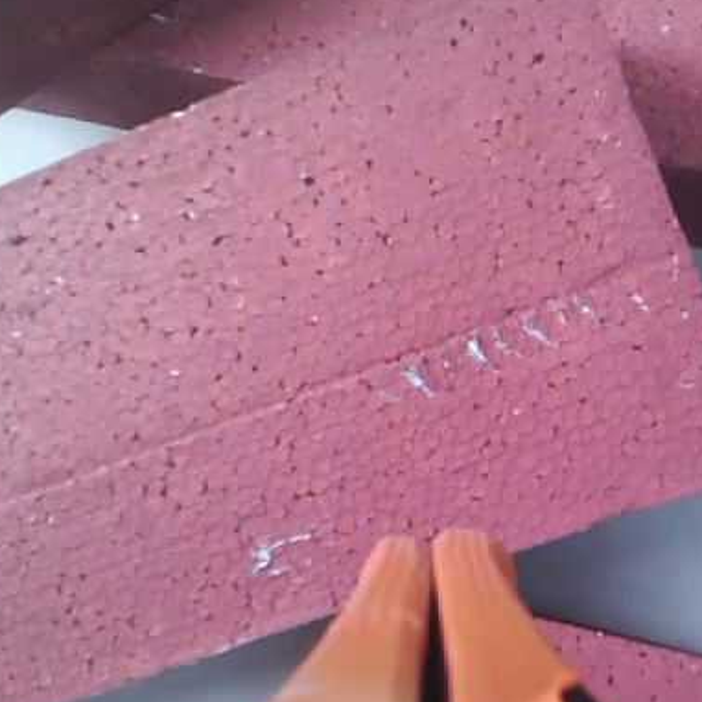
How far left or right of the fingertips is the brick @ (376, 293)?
My estimate is 1.2 centimeters to the left.
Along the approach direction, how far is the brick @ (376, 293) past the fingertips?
8.9 centimeters ahead.
